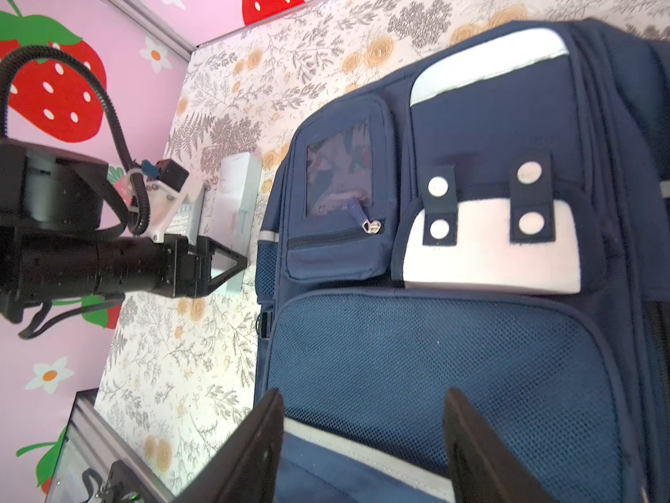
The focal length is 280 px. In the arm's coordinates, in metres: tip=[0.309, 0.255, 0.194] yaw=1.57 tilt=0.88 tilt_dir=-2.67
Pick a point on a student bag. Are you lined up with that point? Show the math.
Student bag: pixel (467, 348)
Where the gripper would land if it went straight down: (437, 370)
Gap right in the image ~ 0.020 m
Gap up in the image ~ 0.013 m
Image right, in the arm's axes = (cos(yaw), sin(yaw)) = (cos(1.57), sin(1.57)) = (0.001, 1.000)
Image up, in the arm's axes = (-sin(yaw), cos(yaw)) = (-1.000, 0.001)
Move = gap right * image right + gap up * image up = 0.020 * (0.001, 1.000) + 0.013 * (-1.000, 0.001) = (-0.013, 0.020) m
Target = tip + move = (0.309, 0.255) + (-0.013, 0.020) = (0.296, 0.275) m
Length of the move = sqrt((-0.013)**2 + 0.020**2) = 0.024 m
Lined up (within 0.02 m)? 0.024 >= 0.02, so no
